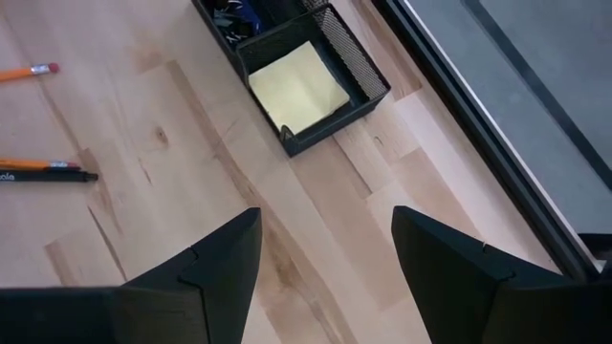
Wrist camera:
[request] Compute the displacement from the fingertips to the black organizer located at (298, 22) in the end-effector frame.
[reply] 0.7 inches to the left, 3.3 inches up and 9.2 inches forward.
[request] Does the end effector need a leftward or rightward shift to align with the black pen located at (50, 175)?
[reply] Going by the photo, left.
[request] What's the remaining forward stroke to the black pen located at (50, 175)?
[reply] Something like 6.2 inches.
